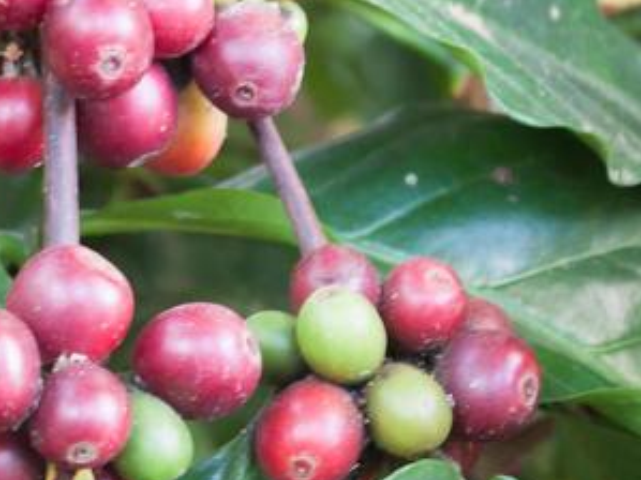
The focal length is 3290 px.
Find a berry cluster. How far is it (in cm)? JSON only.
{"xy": [384, 373], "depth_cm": 38.7}
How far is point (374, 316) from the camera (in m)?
0.382
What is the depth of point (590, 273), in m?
0.441
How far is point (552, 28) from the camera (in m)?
0.460
